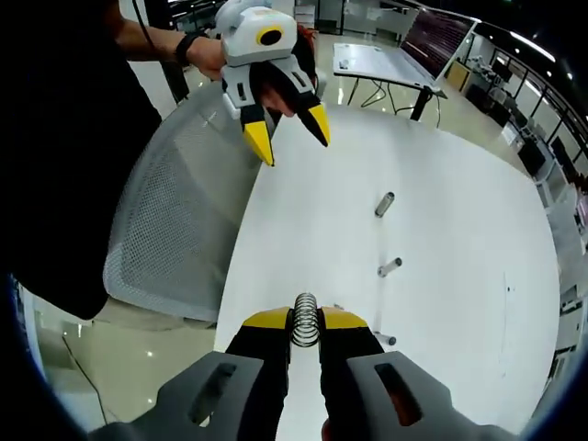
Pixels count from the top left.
1. What is the depth value of point x=357, y=101 in millimeters?
1650
2. distance camera point x=238, y=240
(in millimeters)
295
3. Check whether the distance from the camera to point x=225, y=261 exceeds 500 millimetres. Return a boolean.
false
4. How far away does point x=182, y=120 sit from the point where this was shot in millimeters?
239
